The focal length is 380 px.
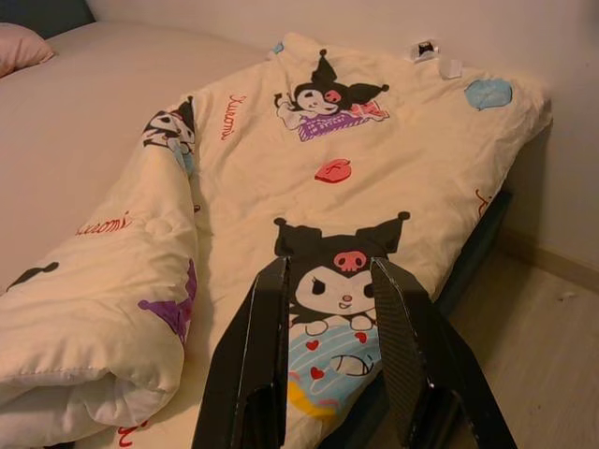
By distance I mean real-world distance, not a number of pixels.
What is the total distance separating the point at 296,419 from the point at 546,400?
69.4 centimetres

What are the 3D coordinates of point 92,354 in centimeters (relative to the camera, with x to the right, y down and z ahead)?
(-18.9, 12.1, 34.4)

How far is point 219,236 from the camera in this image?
1.973 feet

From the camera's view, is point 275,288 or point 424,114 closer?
point 275,288

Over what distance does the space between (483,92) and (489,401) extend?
78.3 centimetres

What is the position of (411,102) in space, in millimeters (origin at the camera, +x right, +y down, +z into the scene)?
(226, -241, 778)

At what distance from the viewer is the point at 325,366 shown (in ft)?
1.34

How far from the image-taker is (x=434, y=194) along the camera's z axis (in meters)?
0.58

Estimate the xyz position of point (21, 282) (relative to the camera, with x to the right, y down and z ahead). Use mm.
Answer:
(-348, 78, 471)

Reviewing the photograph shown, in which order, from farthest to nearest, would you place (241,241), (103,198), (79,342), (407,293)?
(103,198) > (241,241) > (79,342) > (407,293)

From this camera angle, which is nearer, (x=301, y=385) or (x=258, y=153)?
(x=301, y=385)

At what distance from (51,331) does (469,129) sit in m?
0.68

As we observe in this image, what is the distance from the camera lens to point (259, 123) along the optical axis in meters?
0.81

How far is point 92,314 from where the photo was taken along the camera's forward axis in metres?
0.38

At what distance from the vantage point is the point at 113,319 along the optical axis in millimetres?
377

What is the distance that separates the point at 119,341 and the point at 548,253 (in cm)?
97.6

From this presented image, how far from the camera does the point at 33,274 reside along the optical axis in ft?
1.58

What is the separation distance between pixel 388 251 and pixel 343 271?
7.0 centimetres

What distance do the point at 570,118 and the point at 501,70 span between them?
0.16m

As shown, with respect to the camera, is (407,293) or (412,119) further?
(412,119)

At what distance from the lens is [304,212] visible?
0.61 metres

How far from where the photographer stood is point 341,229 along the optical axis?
0.56m

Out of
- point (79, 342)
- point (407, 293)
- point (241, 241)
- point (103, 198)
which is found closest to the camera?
point (407, 293)
